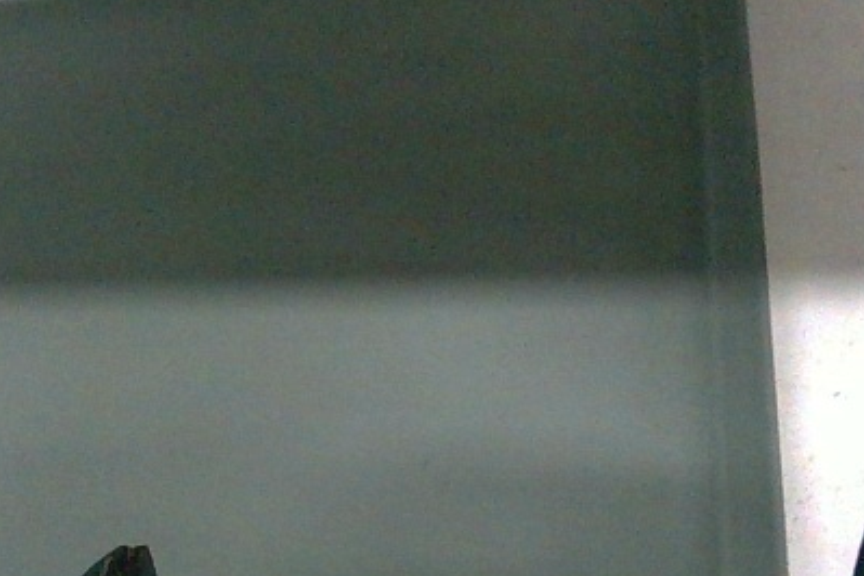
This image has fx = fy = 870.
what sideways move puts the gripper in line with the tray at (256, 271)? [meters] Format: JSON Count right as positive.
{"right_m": -0.053}
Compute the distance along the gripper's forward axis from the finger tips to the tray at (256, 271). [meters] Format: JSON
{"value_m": 0.130}
